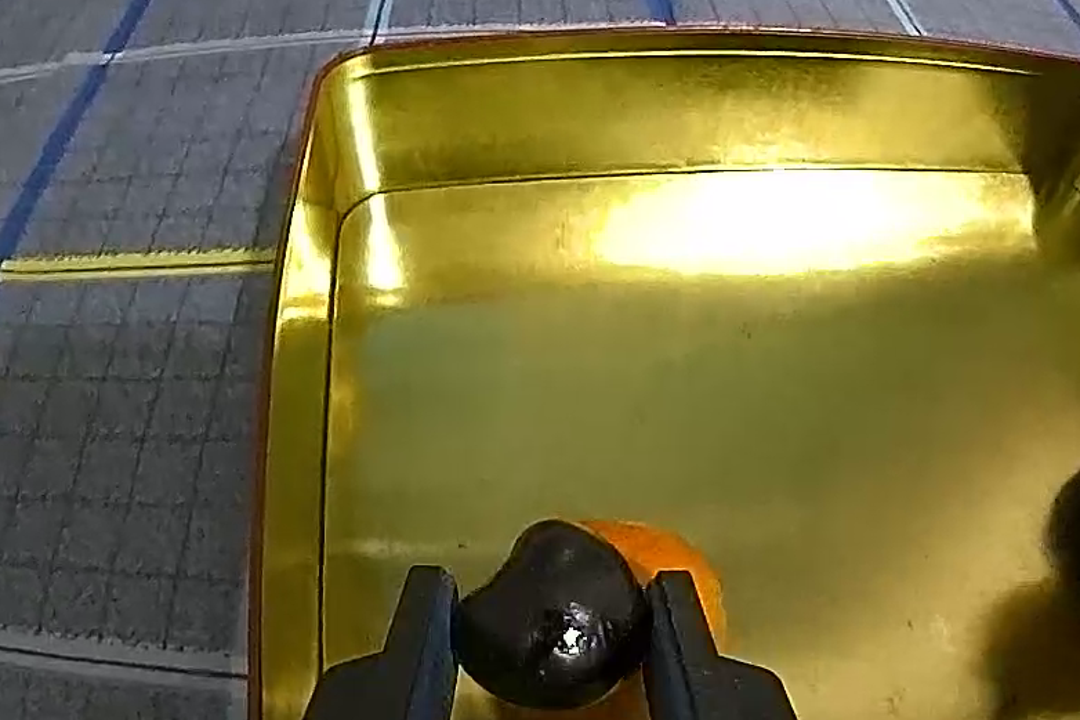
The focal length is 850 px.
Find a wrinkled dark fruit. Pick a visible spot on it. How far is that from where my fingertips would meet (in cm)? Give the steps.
Where the fingertips would meet: at (543, 595), depth ≈ 13.1 cm
Wrinkled dark fruit: at (553, 632), depth ≈ 10.5 cm
Forward = object depth - fingertip depth = 10.5 - 13.1 = -2.6 cm
Right of the fingertips ≈ 0.1 cm
Down from the fingertips ≈ -0.2 cm
Straight-line distance = sqrt(forward^2 + right^2 + down^2) = sqrt((-2.6)^2 + 0.1^2 + (-0.2)^2) = 2.6 cm
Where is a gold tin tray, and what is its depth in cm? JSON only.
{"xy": [814, 307], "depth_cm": 21.0}
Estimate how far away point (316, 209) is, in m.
0.18
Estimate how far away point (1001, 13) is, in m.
0.31
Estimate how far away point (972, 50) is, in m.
0.20
